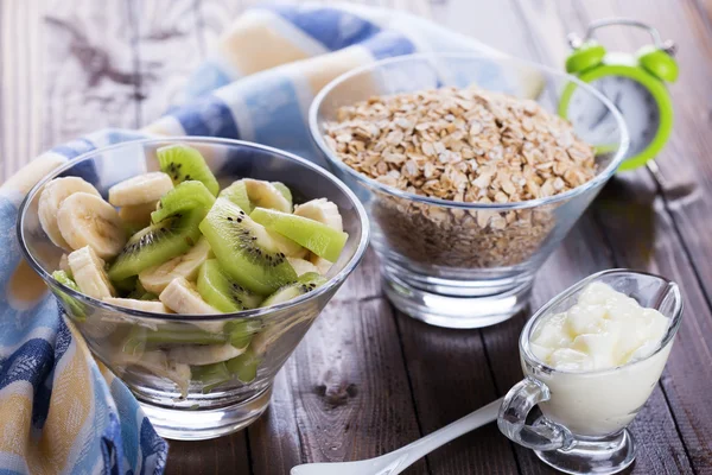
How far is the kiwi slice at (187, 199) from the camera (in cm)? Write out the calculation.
Endpoints: (159, 203), (216, 199)
Actual span ≈ 2.2 cm
Span in the image = √((216 − 159)² + (203 − 199)²) = 57 px
Focal length ≈ 2310 px
Distance from the camera = focal length × actual span / span in the image = 2310 × 2.2 / 57 = 89.2 cm
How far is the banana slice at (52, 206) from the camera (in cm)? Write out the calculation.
Endpoints: (81, 177), (48, 237)
Actual span ≈ 2.6 cm
Span in the image = √((81 − 48)² + (237 − 177)²) = 68 px
Distance from the camera = focal length × actual span / span in the image = 2310 × 2.6 / 68 = 88.3 cm
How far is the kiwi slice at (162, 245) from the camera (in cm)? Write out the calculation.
Endpoints: (109, 268), (198, 225)
Actual span ≈ 3.7 cm
Span in the image = √((198 − 109)² + (268 − 225)²) = 99 px
Distance from the camera = focal length × actual span / span in the image = 2310 × 3.7 / 99 = 86.3 cm
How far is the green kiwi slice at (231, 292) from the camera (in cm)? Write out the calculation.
Endpoints: (204, 261), (257, 307)
Actual span ≈ 2.6 cm
Span in the image = √((257 − 204)² + (307 − 261)²) = 70 px
Distance from the camera = focal length × actual span / span in the image = 2310 × 2.6 / 70 = 85.8 cm
